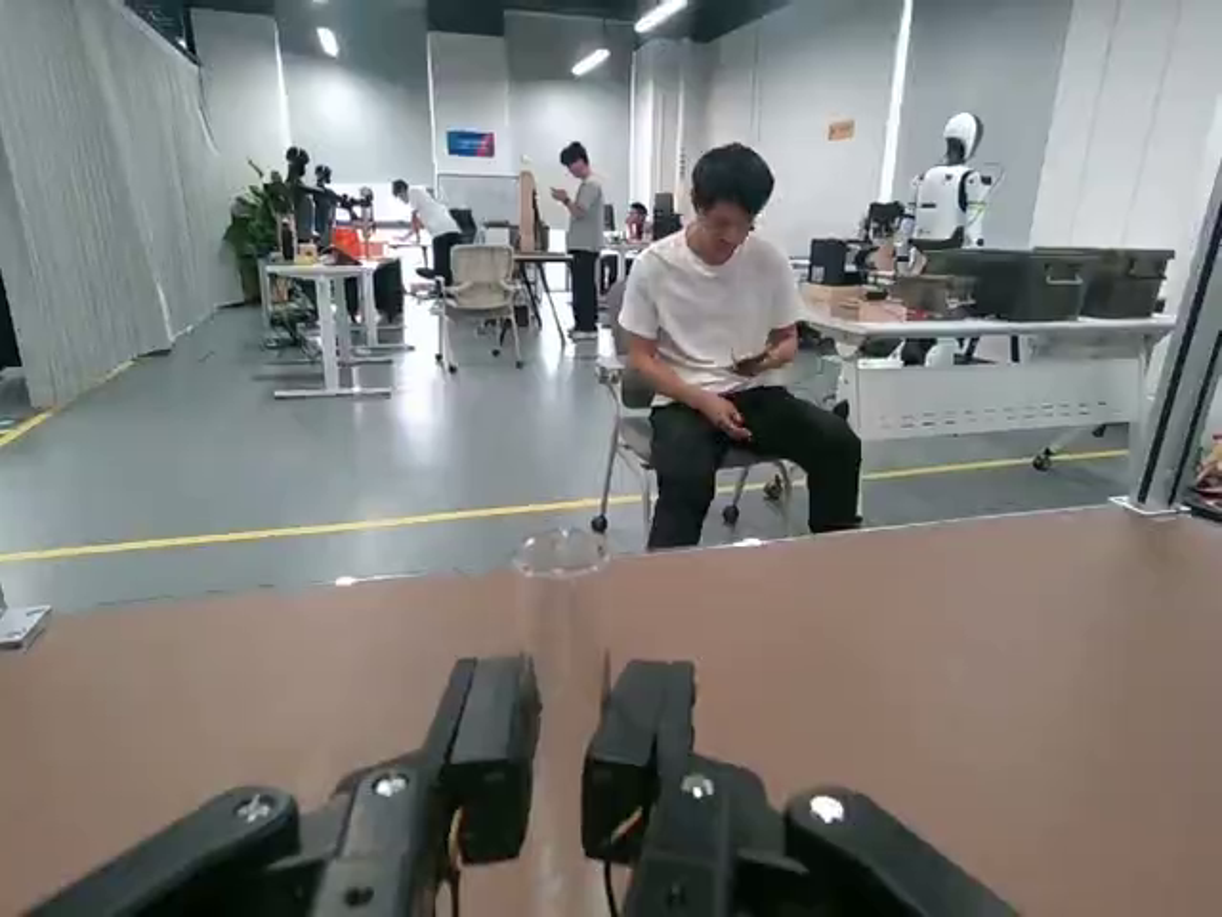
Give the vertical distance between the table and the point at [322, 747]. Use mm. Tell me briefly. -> It's 0 millimetres up.
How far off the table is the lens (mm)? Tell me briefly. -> It's 315 millimetres up.
